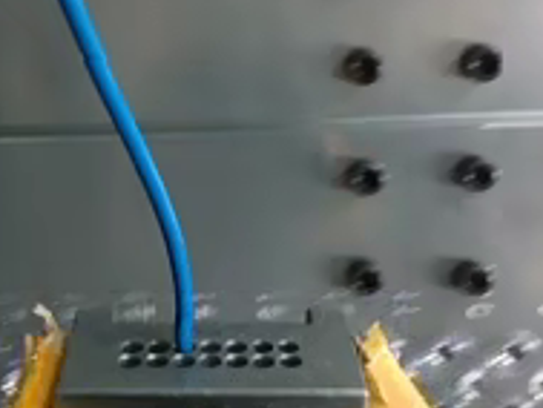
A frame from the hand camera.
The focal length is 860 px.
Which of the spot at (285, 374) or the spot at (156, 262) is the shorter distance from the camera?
The spot at (285, 374)
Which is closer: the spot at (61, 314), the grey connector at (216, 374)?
The grey connector at (216, 374)
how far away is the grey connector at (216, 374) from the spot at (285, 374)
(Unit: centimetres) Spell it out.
One centimetre
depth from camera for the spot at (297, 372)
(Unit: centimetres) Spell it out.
Twelve centimetres
